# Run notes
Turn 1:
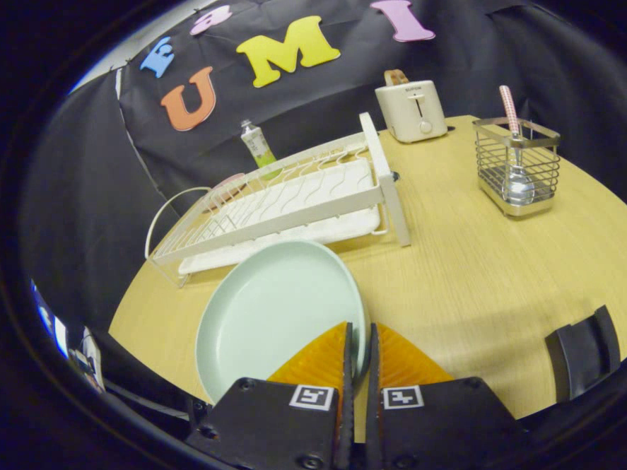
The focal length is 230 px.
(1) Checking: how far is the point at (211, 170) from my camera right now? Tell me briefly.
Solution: 92 cm or so.
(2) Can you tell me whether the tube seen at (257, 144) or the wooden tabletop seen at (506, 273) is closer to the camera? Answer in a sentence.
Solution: The wooden tabletop sits closer.
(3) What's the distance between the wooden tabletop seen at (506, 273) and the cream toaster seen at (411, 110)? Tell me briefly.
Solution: roughly 43 cm
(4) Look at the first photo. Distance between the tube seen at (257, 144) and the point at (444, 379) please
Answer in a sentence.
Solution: It comes to 66 cm.
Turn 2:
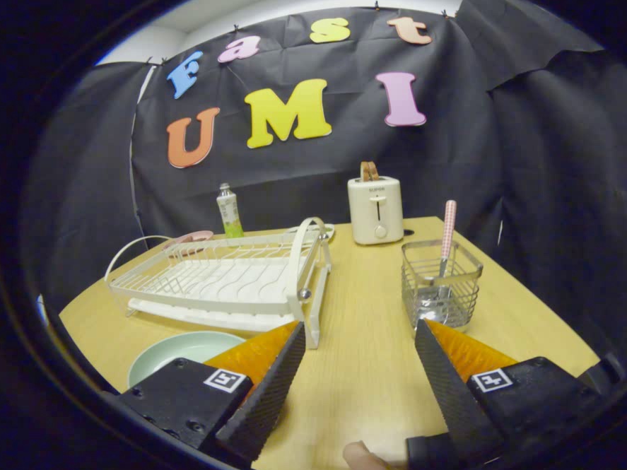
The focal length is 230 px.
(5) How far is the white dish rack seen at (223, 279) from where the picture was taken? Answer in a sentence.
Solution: The depth is 43 cm.
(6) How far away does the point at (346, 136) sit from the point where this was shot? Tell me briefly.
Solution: Depth: 77 cm.
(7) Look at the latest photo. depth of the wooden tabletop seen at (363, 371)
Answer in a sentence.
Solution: The depth is 19 cm.
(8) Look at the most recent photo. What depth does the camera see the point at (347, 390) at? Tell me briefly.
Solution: Depth: 16 cm.
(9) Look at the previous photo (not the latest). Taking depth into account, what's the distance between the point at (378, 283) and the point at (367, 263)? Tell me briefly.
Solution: Best guess: 3 cm.
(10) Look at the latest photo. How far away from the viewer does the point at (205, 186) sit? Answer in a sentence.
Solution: Its depth is about 90 cm.
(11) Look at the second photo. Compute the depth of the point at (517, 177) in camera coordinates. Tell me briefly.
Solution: About 56 cm.
